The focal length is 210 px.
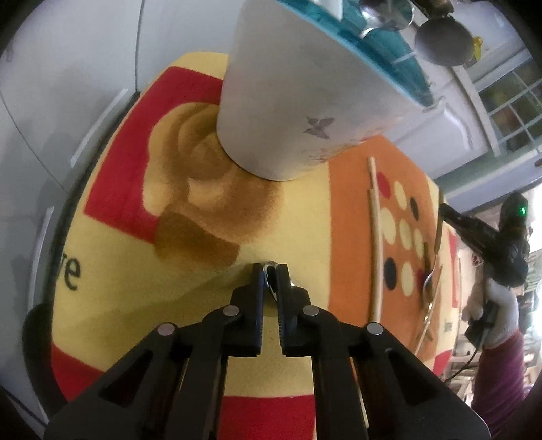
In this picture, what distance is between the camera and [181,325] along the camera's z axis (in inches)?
3.97

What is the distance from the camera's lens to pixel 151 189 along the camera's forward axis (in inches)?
4.52

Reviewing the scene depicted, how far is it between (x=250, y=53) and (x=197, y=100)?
98 millimetres

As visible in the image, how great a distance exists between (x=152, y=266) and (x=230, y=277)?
47mm

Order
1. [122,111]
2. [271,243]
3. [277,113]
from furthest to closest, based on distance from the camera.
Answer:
[122,111] > [271,243] > [277,113]

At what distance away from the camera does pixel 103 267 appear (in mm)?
90

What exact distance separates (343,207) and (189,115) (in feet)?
0.500

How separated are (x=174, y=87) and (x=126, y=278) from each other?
0.157 m

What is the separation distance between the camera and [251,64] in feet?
0.243

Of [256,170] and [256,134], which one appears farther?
[256,170]

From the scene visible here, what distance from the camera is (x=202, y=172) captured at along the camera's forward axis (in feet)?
0.436

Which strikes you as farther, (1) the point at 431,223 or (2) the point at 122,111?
(2) the point at 122,111

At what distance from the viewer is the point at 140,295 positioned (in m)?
0.096

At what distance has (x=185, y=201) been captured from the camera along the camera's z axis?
122mm

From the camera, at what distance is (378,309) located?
0.161m

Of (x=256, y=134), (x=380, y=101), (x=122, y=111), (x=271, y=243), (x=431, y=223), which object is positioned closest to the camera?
(x=380, y=101)

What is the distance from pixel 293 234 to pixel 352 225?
0.212 feet

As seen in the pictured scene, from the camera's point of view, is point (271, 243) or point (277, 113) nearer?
point (277, 113)

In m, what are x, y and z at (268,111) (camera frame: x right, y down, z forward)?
(0.000, -0.053, 0.091)

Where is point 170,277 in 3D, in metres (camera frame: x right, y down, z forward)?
(-0.055, 0.032, 0.106)

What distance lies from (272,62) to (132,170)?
10.6cm

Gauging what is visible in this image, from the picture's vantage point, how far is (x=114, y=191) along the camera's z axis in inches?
4.07

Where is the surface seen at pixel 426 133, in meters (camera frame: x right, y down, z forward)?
(0.585, -0.326, 0.553)
